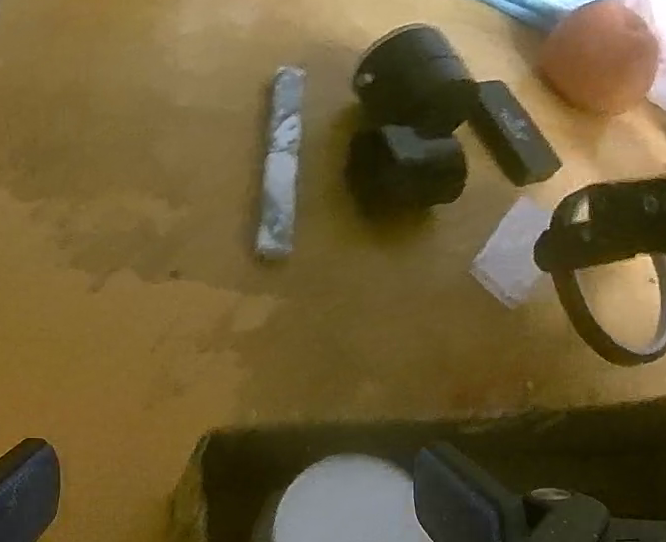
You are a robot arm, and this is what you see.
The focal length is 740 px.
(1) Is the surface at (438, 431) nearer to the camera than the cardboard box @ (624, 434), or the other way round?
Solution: The surface at (438, 431).
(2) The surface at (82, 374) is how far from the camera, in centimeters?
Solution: 27.1 cm.
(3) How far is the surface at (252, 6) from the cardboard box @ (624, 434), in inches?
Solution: 12.2 in.
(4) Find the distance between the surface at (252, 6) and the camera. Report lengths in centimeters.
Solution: 42.2 cm.
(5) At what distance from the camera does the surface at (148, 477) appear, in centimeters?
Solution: 25.9 cm.
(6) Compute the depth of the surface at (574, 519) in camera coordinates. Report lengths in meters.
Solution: 0.095 m.
